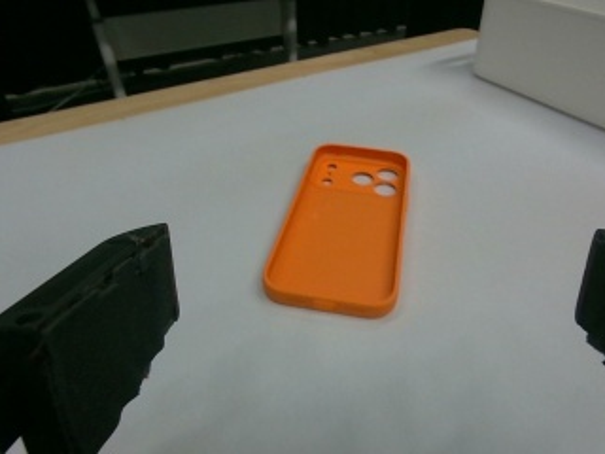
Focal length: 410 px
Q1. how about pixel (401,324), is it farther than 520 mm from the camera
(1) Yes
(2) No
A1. (2)

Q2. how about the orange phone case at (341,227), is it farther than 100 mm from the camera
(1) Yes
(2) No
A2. (1)

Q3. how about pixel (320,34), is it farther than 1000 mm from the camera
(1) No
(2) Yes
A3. (2)

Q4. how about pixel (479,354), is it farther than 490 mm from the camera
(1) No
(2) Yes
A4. (1)

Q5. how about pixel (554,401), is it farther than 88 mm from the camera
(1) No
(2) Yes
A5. (2)

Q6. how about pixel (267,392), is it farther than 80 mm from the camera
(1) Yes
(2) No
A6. (1)

